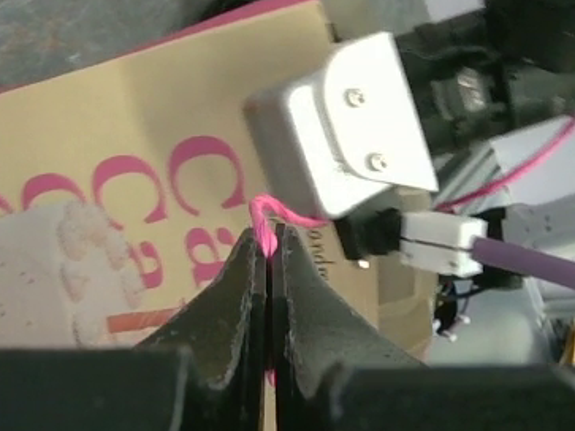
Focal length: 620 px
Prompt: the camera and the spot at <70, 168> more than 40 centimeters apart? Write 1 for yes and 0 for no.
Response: 0

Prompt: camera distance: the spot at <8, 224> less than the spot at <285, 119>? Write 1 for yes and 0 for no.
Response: 0

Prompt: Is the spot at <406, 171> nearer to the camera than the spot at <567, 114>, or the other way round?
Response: Between the spot at <567, 114> and the spot at <406, 171>, the one that comes first in depth is the spot at <406, 171>.

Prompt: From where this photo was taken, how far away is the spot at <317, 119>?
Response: Measured from the camera, the spot at <317, 119> is 17.4 centimeters away.

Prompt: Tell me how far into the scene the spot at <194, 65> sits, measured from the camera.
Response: The spot at <194, 65> is at a depth of 22.2 centimeters.

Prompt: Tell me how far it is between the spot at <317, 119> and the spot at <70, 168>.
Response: The real-world distance between the spot at <317, 119> and the spot at <70, 168> is approximately 11.0 centimeters.

